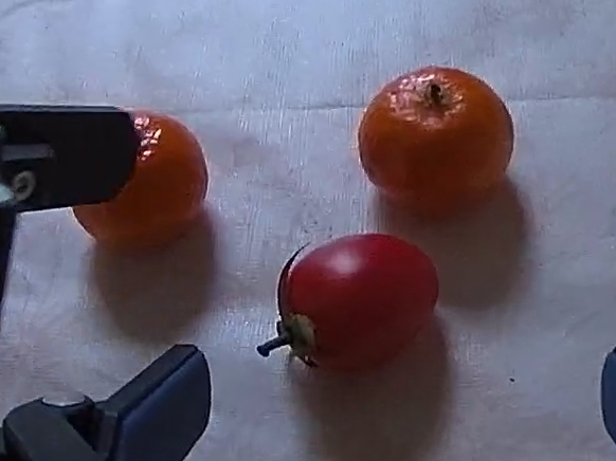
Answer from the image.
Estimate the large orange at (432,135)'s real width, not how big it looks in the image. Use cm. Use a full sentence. The width across the large orange at (432,135) works out to 3.8 cm.
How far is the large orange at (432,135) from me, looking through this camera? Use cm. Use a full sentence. From the lens, the large orange at (432,135) is about 19.2 cm away.
